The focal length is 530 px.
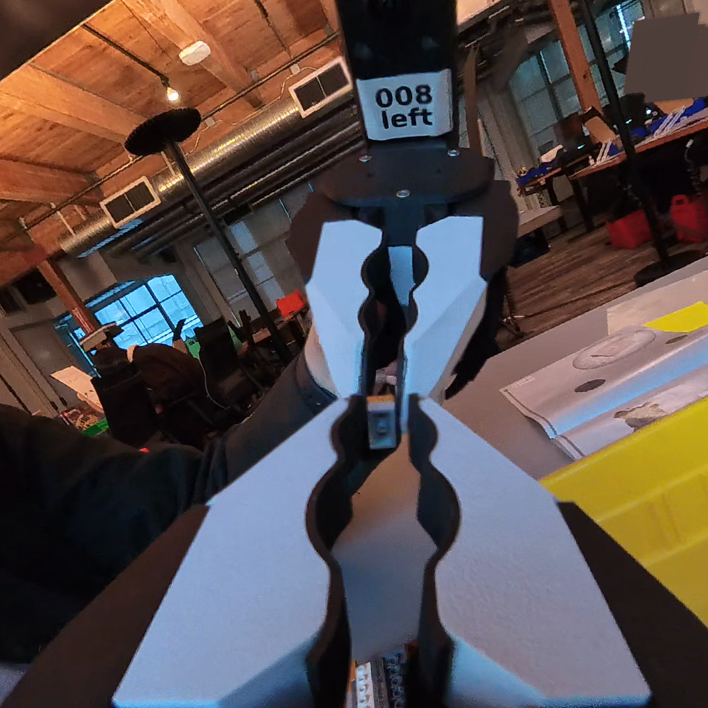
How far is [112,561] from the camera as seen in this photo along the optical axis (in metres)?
0.423

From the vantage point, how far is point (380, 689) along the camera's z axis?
257 millimetres

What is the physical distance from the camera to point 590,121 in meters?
4.430

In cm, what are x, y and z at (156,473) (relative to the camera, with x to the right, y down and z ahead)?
(-16.3, 10.4, 44.1)

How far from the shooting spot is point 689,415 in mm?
200

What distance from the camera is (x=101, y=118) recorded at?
557.3cm

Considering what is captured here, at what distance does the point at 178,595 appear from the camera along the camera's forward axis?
0.074m

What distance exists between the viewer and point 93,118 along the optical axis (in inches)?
213.60

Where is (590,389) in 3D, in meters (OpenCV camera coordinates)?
(0.224, 0.038, 0.488)

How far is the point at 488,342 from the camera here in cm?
22.6

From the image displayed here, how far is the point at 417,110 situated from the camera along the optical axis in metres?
0.252
